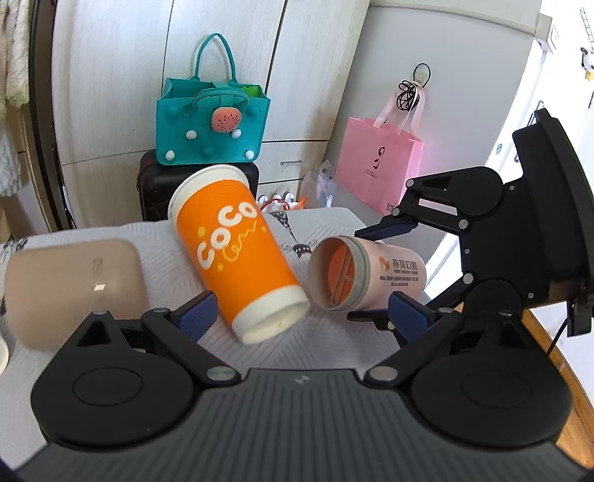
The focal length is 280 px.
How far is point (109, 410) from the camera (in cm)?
3.7
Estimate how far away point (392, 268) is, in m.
0.208
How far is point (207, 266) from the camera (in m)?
0.196
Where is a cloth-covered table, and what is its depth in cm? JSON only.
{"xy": [334, 345], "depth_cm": 22.1}
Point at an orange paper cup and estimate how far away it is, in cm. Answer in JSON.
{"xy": [234, 252], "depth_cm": 19.0}
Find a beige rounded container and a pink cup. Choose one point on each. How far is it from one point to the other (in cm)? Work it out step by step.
Beige rounded container: pixel (71, 286), depth ≈ 12.2 cm
Pink cup: pixel (371, 276), depth ≈ 19.3 cm
Difference across the image ≈ 19.0 cm
Depth difference = 19.3 - 12.2 = 7.1 cm
Straight-line distance = sqrt(difference across the image^2 + depth difference^2) = sqrt(19.0^2 + 7.1^2) = 20.3 cm
